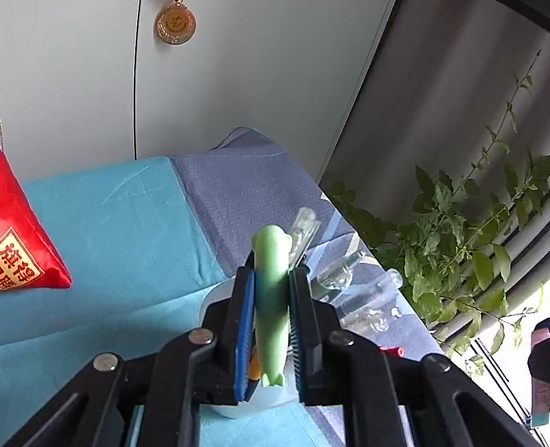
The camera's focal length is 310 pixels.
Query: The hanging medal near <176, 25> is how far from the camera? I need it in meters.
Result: about 0.379 meters
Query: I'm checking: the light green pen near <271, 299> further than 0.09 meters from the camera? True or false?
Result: true
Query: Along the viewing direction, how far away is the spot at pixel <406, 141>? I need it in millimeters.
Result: about 705 millimeters
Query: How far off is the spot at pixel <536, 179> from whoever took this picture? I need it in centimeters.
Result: about 44.9 centimeters
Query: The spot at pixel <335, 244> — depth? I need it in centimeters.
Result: about 31.9 centimeters
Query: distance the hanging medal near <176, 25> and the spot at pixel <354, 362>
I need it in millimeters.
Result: about 480 millimeters
